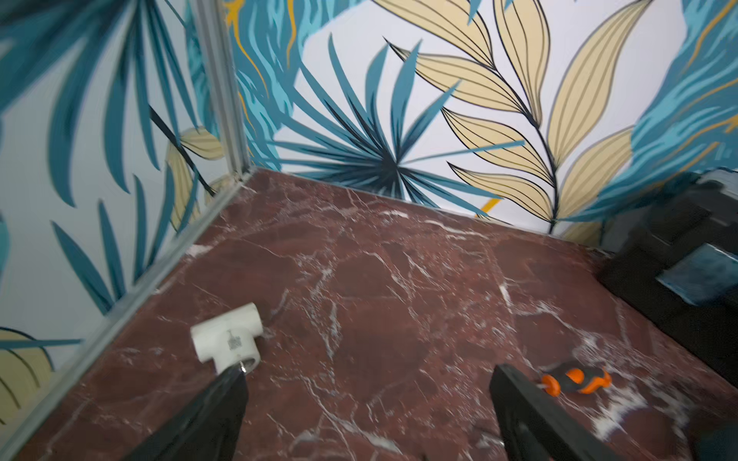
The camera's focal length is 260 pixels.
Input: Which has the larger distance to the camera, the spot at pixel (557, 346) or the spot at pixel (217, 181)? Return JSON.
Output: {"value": "spot at pixel (217, 181)"}
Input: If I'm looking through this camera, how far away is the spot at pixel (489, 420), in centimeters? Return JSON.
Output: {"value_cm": 27.5}
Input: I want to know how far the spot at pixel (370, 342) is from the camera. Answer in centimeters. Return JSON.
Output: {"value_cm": 31.2}
